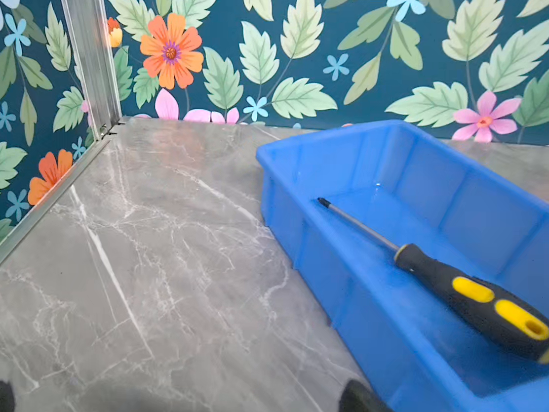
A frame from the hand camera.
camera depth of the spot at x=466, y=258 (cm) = 29.4
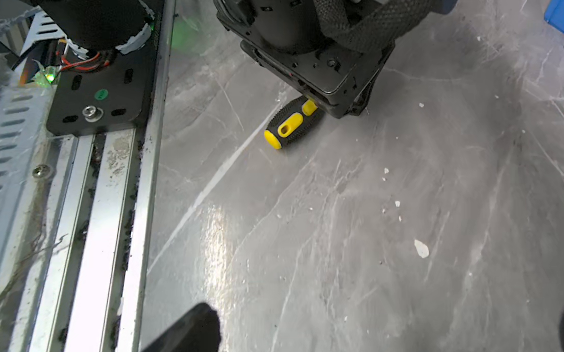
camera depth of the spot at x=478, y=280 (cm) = 22.9
